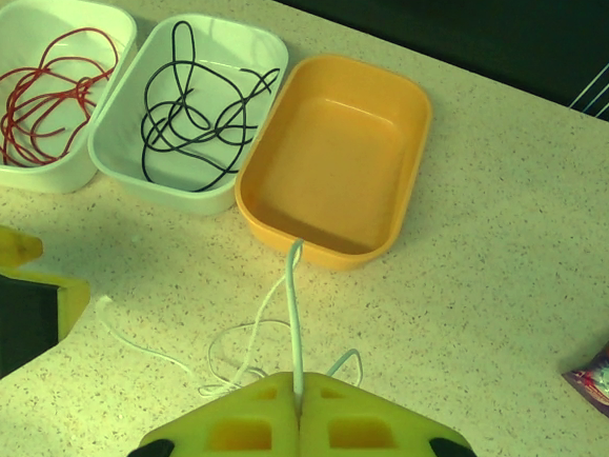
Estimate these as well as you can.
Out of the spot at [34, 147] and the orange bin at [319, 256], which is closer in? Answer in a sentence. Between the spot at [34, 147] and the orange bin at [319, 256], the one more in the foreground is the orange bin at [319, 256].
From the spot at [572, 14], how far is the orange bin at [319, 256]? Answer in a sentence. The estimated distance from the orange bin at [319, 256] to the spot at [572, 14] is 16.5 inches.
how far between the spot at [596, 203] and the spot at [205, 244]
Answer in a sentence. Going straight from the spot at [596, 203] to the spot at [205, 244] covers 18.3 inches.
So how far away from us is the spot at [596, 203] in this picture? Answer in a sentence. Along the camera's viewing axis, the spot at [596, 203] is 19.8 inches out.
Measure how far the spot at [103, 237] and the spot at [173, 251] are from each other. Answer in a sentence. The direct distance between the spot at [103, 237] and the spot at [173, 251] works out to 3.0 inches.
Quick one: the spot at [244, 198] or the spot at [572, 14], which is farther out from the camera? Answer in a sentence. Comparing the spot at [572, 14] with the spot at [244, 198], the object at greater depth is the spot at [572, 14].
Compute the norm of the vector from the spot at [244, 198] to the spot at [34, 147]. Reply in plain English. Straight-line distance, the spot at [244, 198] to the spot at [34, 147]: 10.5 inches.
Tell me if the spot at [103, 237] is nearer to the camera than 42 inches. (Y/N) Y.
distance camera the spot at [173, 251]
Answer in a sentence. By my estimate, the spot at [173, 251] is 16.9 inches from the camera.
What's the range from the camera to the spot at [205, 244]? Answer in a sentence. Along the camera's viewing axis, the spot at [205, 244] is 17.1 inches out.
